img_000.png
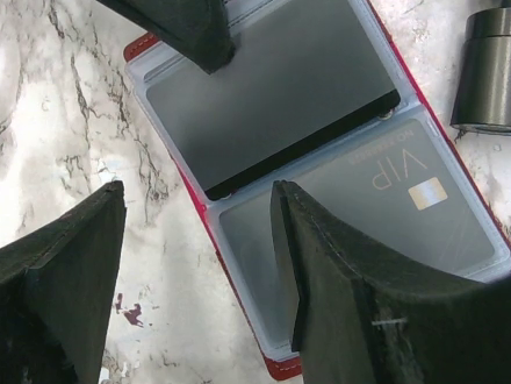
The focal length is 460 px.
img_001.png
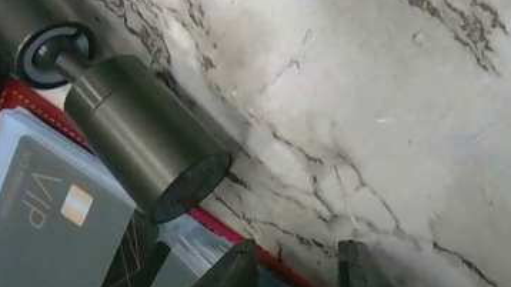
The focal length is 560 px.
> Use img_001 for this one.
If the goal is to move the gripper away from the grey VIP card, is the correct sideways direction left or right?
Right
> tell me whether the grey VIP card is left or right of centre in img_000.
Right
